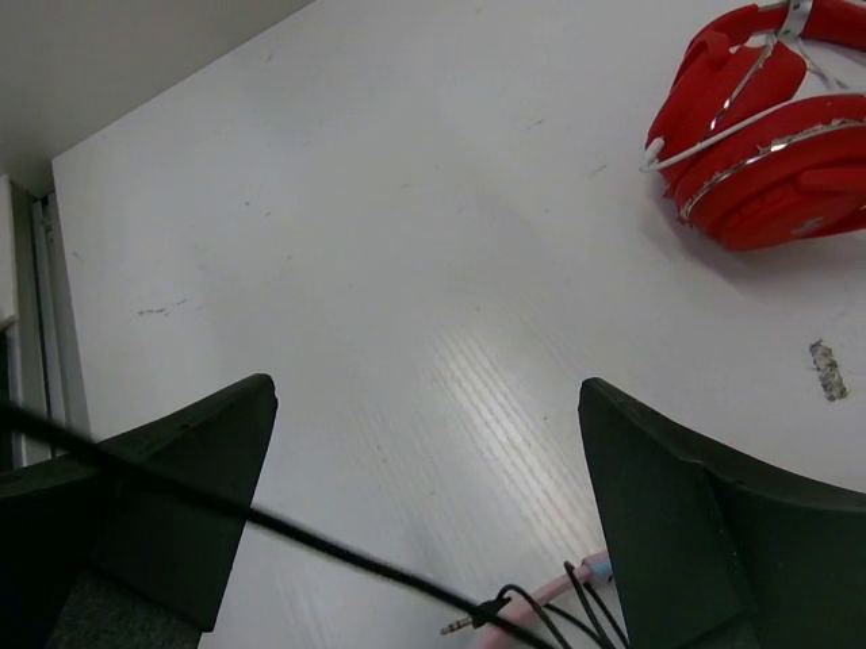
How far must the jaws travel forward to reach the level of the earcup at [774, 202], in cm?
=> 11.8
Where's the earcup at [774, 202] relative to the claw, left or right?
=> right
